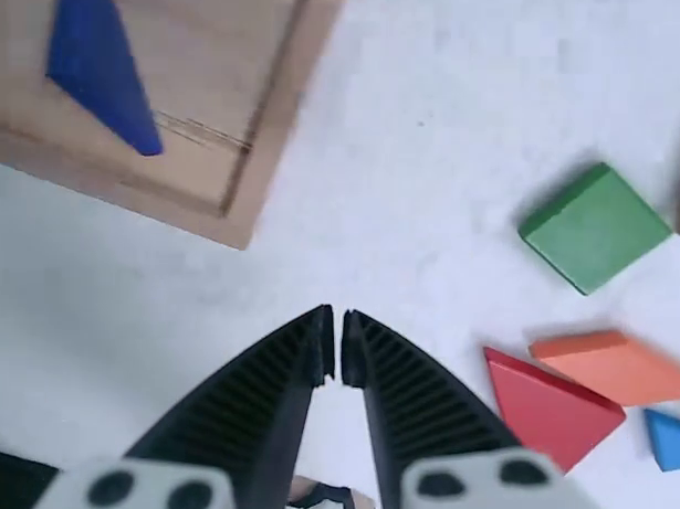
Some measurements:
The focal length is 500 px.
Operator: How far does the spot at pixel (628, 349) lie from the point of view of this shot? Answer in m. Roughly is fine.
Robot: 0.19 meters
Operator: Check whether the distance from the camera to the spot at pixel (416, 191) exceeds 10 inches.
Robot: No
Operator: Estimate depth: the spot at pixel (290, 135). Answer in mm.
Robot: 166 millimeters
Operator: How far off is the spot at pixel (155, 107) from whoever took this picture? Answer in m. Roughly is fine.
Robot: 0.16 meters
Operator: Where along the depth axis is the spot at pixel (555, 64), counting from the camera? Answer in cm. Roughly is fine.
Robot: 15 centimeters
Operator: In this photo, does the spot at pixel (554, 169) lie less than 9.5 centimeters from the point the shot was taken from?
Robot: No
